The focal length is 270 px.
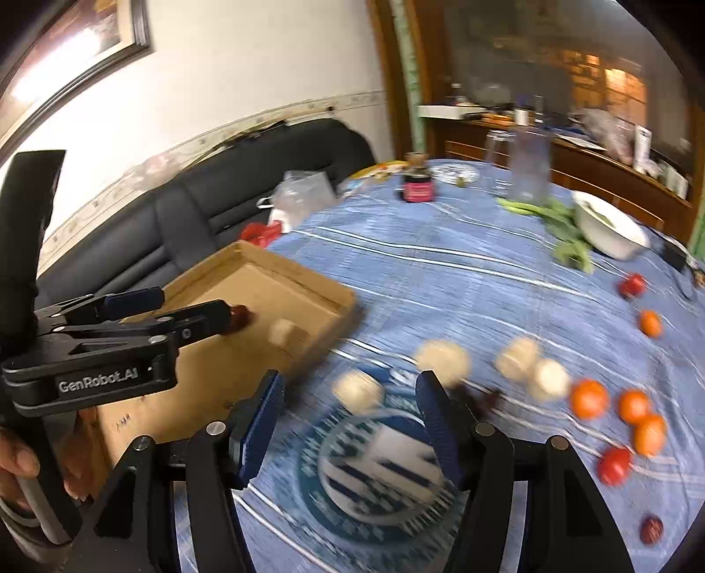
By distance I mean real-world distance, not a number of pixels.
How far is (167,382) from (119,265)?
109.6cm

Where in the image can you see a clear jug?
[529, 168]

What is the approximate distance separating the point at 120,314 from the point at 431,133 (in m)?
1.36

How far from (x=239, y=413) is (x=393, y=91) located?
5.123 ft

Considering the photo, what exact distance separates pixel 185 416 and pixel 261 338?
0.351ft

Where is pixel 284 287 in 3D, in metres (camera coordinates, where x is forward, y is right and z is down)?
(0.310, -0.074, -0.019)

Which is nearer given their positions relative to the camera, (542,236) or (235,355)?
(235,355)

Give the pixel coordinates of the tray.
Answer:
(300, 269)

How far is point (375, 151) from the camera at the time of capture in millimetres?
1454

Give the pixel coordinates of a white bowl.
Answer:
(613, 229)

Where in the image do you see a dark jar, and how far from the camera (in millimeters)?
(419, 187), 415 millimeters

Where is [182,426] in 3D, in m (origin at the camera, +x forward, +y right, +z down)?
(0.185, -0.144, 0.105)

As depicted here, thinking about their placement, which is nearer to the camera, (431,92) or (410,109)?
(431,92)

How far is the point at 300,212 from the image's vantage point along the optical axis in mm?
748

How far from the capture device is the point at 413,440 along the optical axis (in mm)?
169

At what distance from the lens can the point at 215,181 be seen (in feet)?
3.00

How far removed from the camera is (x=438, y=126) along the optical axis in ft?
3.27

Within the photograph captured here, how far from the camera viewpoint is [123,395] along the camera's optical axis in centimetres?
6.9

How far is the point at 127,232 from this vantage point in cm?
76.4

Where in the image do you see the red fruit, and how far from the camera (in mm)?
(241, 318), 260 mm

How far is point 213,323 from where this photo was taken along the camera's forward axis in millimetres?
132

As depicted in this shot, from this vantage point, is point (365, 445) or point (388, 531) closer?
point (388, 531)
